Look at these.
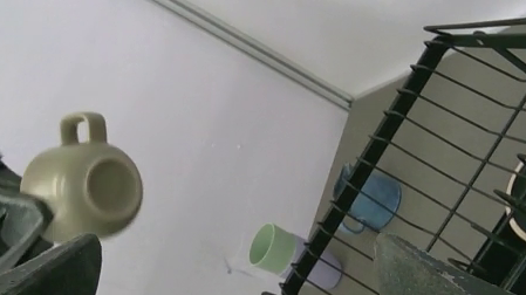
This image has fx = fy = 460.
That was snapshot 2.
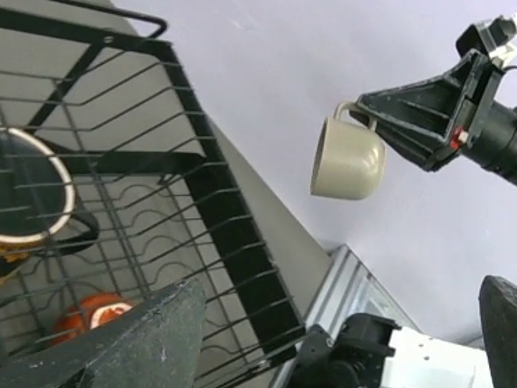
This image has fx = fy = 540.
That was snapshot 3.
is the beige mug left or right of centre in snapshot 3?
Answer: right
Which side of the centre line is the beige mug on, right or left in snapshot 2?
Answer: left
